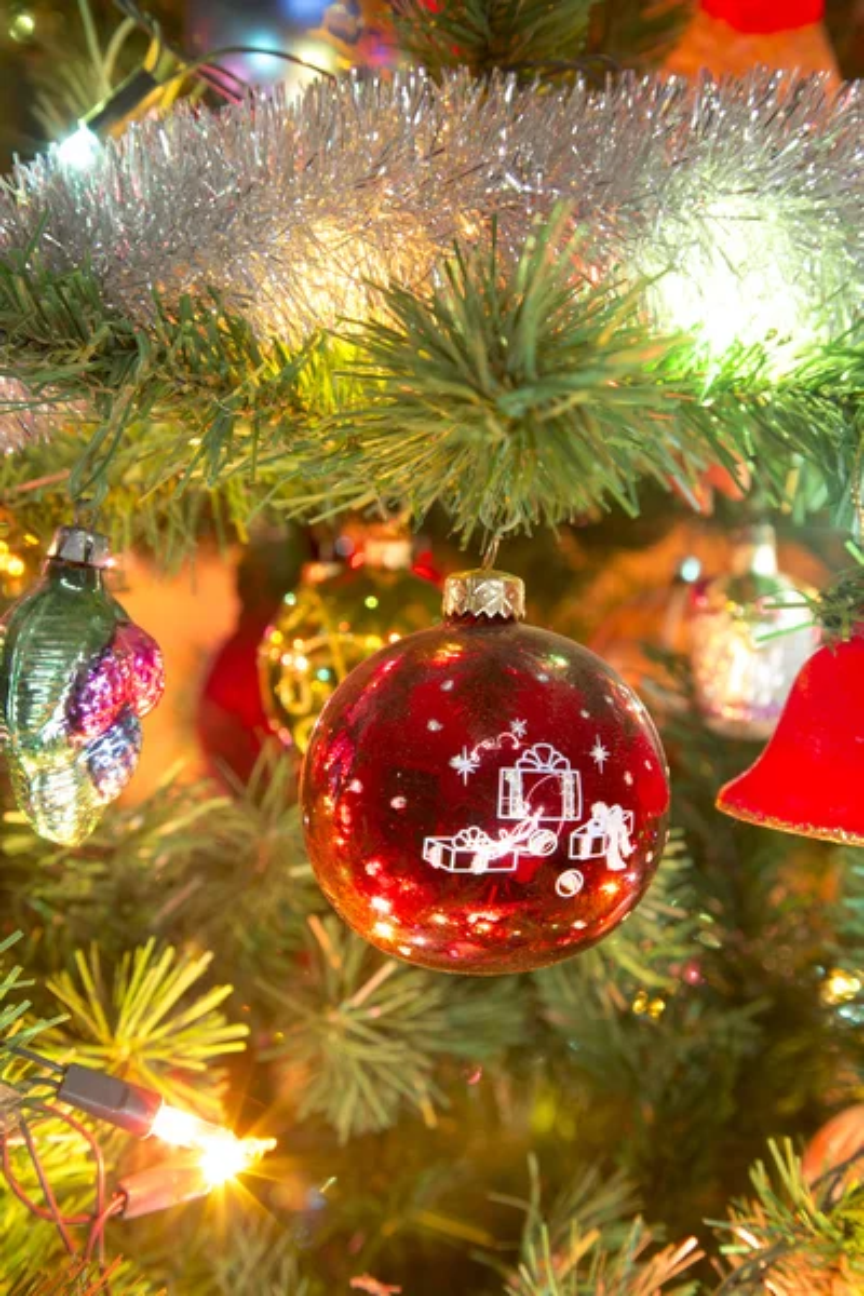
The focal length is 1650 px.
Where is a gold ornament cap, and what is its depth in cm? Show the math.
Pixel: (484, 595)
Edges: (446, 592), (523, 599)
Apparent span = √((523 − 446)² + (599 − 592)²) = 77 px
True span ≈ 1.3 cm
Distance from the camera = focal length × true span ÷ apparent span = 1650 × 1.3 ÷ 77 = 27.9 cm
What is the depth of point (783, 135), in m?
0.26
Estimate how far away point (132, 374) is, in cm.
25.7
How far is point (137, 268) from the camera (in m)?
0.26
